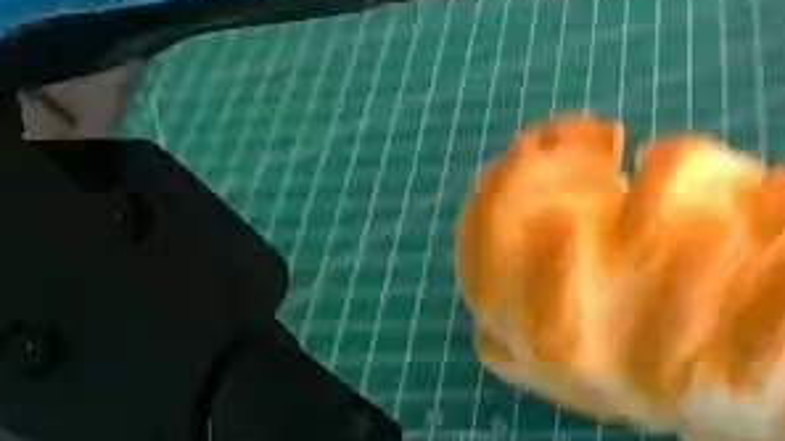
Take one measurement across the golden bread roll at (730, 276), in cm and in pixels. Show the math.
True size: about 5.8 cm
Endpoints: (686, 438), (761, 163)
Size in pixels = sqrt((761 - 686)^2 + (438 - 163)^2) = 285 px
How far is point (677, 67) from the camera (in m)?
0.29
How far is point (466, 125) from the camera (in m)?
0.30
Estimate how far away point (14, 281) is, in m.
0.07
